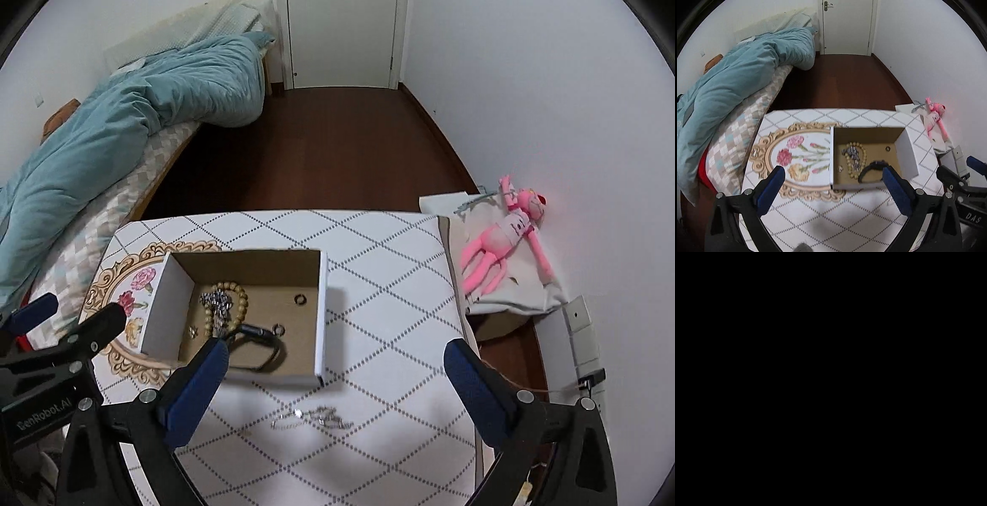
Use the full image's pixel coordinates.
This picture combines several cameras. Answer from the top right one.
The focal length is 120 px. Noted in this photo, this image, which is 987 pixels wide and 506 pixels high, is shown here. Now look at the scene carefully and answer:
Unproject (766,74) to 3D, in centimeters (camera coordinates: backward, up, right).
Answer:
(-41.7, 22.1, -27.7)

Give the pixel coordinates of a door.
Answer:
(847, 27)

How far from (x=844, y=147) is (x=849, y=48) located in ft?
6.847

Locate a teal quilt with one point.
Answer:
(735,77)

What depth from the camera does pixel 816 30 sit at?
4.356 ft

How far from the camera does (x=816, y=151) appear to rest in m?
0.288

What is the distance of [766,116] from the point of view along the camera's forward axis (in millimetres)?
365

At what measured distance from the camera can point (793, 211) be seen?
0.198 m

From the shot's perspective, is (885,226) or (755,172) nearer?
(885,226)

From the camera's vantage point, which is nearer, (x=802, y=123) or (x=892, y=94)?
(x=802, y=123)

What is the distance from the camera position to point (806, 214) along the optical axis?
19.5cm

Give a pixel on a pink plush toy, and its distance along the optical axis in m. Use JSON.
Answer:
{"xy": [934, 116], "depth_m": 0.578}

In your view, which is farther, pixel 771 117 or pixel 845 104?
pixel 845 104

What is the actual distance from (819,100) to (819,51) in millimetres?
1328

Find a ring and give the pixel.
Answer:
(887, 149)

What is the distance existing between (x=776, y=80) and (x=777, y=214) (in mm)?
570

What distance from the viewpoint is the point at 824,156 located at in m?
0.279

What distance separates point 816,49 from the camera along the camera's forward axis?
178.1 centimetres

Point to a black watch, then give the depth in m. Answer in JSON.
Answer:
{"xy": [870, 171], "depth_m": 0.252}

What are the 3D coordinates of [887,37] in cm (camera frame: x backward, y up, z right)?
(-118.4, 124.2, 75.6)

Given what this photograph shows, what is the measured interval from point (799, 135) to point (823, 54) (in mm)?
2006

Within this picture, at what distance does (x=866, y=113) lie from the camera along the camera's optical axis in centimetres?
36.4

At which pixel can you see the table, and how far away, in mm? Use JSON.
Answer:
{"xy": [832, 213], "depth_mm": 198}
